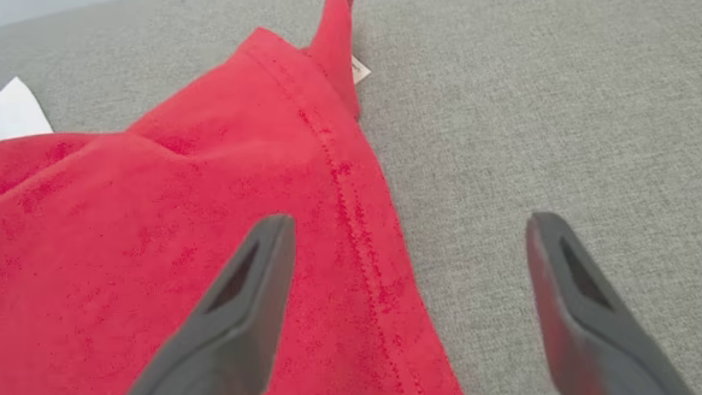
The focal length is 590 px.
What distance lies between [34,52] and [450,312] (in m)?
0.31

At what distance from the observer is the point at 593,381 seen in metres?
0.07

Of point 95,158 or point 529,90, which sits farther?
point 529,90

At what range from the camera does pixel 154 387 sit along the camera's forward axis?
0.07m

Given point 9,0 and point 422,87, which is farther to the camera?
point 9,0

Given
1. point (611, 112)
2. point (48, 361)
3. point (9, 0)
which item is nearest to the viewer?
point (48, 361)

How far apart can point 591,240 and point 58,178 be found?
16.6 cm

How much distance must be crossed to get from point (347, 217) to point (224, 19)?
0.20 metres

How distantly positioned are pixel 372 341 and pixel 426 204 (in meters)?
0.06

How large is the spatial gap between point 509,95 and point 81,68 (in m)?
0.23

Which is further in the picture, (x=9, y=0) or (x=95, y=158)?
(x=9, y=0)

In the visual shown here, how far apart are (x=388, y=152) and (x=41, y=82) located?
0.21 m

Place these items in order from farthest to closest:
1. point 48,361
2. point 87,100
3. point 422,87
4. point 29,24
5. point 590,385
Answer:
1. point 29,24
2. point 87,100
3. point 422,87
4. point 48,361
5. point 590,385

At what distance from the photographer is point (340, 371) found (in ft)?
0.54

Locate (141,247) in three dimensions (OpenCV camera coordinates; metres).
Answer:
(-0.059, 0.014, 0.180)

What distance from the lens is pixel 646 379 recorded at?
0.07 metres

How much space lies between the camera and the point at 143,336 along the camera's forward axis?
0.560ft

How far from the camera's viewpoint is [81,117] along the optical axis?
11.76 inches

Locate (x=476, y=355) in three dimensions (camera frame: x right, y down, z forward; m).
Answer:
(0.037, 0.047, 0.175)

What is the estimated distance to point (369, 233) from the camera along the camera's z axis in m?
0.18

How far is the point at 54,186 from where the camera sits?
0.615ft

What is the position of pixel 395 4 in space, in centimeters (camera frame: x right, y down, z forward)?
(2.4, -10.3, 31.2)

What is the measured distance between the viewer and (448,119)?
0.24 metres
